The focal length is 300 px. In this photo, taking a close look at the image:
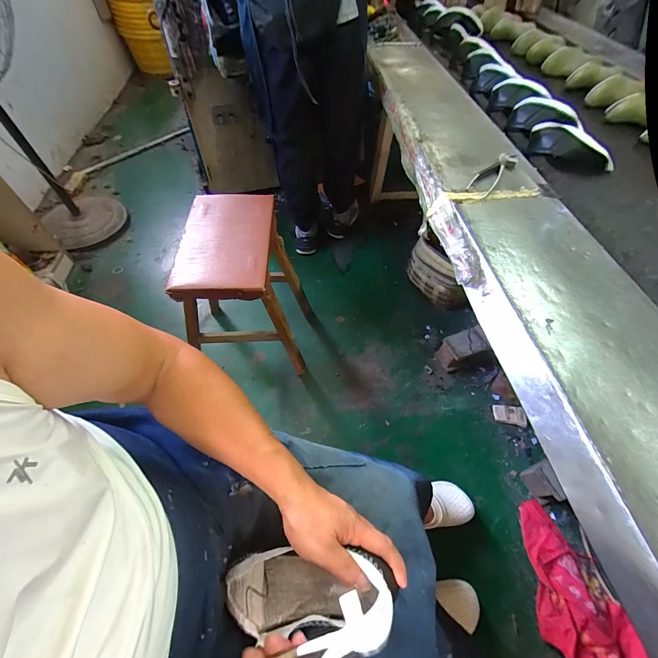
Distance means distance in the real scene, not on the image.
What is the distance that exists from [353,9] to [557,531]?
1.538 metres

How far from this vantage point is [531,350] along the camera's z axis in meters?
0.406

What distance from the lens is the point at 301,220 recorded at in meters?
1.440

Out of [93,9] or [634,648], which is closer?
[634,648]

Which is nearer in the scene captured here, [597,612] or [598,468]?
[598,468]

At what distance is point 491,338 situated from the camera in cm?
44.7

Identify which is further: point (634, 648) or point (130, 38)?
point (130, 38)

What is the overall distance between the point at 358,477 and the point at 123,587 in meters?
0.310

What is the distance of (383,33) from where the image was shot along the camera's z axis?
43.81 inches

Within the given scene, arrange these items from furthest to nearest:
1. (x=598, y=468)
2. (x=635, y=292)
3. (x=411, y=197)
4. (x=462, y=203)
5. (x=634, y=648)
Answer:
(x=411, y=197), (x=634, y=648), (x=462, y=203), (x=635, y=292), (x=598, y=468)

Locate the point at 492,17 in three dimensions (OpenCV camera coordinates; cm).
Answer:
(71.6, -136.4, 131.4)

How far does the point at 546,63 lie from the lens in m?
1.028

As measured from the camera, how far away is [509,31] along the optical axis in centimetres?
124.3

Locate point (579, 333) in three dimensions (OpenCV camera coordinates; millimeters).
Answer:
(346, 6, 414)

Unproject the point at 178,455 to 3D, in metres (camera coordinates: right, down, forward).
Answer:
(-0.202, 0.169, 0.402)

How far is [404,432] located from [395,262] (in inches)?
30.95

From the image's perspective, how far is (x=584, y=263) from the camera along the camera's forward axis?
1.631ft

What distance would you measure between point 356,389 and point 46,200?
5.667 ft

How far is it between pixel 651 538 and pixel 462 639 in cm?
79.5

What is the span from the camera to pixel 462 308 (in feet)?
4.277

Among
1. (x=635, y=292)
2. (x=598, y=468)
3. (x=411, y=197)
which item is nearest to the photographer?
(x=598, y=468)

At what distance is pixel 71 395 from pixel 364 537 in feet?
1.018

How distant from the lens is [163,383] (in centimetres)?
33.9
